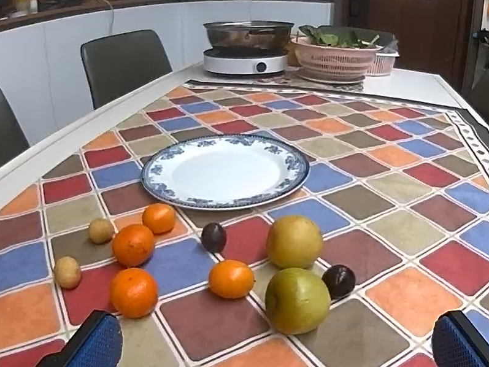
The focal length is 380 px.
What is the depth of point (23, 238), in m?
0.359
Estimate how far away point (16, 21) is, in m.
0.917
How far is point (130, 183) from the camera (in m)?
0.474
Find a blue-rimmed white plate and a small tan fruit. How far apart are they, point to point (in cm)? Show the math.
Blue-rimmed white plate: pixel (215, 172), depth ≈ 49.7 cm
Small tan fruit: pixel (65, 269), depth ≈ 29.2 cm
Difference across the image ≈ 14.3 cm
Depth difference = 49.7 − 29.2 = 20.5 cm
Straight-line distance = √(difference across the image² + depth difference²) = √(14.3² + 20.5²) = 25.0 cm
